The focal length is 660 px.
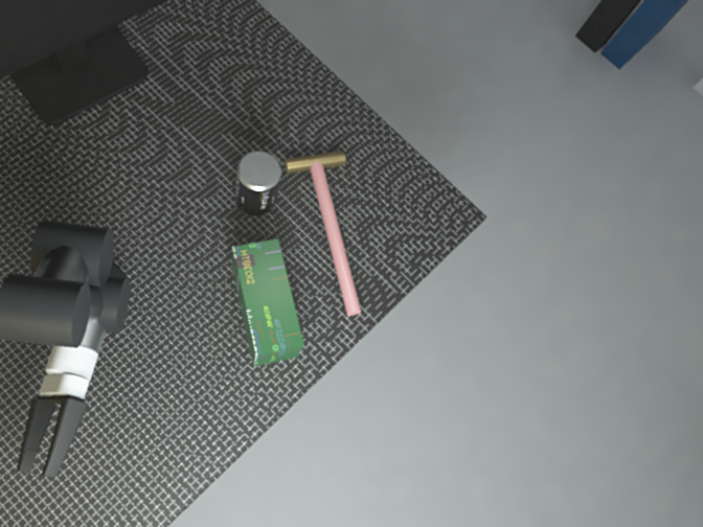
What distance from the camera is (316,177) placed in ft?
3.926

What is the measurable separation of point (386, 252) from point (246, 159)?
0.303m

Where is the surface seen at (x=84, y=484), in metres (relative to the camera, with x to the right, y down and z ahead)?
(-0.401, 0.332, 0.968)

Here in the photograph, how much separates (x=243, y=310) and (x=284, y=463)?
744 millimetres

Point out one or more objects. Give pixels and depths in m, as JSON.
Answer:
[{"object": "can", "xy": [257, 183], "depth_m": 1.074}, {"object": "box", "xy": [266, 302], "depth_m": 1.026}, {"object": "hammer", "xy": [330, 219], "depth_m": 1.170}]

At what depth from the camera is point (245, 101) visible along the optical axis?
1251 millimetres

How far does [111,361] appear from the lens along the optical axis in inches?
40.84

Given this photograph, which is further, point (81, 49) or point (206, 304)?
point (81, 49)

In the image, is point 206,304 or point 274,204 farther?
point 274,204

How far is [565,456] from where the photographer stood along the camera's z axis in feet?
5.964

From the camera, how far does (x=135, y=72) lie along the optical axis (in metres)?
1.218

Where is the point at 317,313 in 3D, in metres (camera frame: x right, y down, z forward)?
(-0.059, 0.085, 1.131)

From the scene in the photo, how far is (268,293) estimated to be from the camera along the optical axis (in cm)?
103.2

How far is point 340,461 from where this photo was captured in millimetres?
1698

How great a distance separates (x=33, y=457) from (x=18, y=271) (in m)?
0.331

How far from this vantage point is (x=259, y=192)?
42.64 inches

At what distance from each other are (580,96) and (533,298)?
768 millimetres
